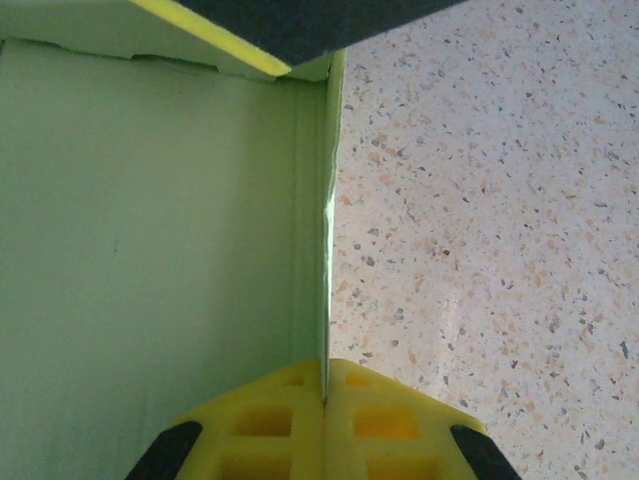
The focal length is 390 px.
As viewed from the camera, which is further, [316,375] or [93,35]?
[93,35]

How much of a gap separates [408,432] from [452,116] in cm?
11.9

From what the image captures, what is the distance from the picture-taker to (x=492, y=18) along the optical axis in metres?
0.170

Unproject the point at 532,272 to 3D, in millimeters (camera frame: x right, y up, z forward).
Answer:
(74, -12, 135)

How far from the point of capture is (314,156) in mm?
126

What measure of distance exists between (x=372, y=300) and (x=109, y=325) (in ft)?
0.240

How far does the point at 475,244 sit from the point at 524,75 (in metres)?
0.085

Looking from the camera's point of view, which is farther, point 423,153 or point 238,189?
point 423,153

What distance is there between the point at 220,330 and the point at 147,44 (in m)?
0.087

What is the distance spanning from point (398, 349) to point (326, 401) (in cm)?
5.0

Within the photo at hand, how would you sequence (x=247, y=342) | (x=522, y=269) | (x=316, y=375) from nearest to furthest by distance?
(x=316, y=375)
(x=247, y=342)
(x=522, y=269)

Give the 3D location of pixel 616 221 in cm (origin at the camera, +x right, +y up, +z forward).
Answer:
(11.6, 0.7, 15.1)

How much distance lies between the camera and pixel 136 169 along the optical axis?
0.112 m

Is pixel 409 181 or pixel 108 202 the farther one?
pixel 409 181

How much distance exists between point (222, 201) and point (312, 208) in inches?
1.07

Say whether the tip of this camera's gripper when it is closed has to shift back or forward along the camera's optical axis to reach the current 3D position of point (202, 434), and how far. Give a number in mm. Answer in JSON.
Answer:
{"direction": "back", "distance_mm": 33}

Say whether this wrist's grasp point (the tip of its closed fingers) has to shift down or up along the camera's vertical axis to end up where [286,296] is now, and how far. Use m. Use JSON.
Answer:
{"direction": "up", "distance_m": 0.018}

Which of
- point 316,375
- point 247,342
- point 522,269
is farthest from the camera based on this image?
point 522,269

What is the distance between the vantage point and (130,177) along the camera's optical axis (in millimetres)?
111

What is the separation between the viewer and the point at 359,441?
2.32 inches

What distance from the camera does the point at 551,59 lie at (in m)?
0.171

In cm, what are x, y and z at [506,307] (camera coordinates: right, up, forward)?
(6.2, -2.3, 12.8)

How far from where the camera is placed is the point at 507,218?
0.139m

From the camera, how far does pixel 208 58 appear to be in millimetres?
121

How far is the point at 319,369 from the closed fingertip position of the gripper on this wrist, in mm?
10

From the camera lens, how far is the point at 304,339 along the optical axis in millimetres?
109

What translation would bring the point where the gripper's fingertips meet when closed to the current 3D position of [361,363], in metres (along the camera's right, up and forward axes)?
(0.011, -0.001, 0.019)
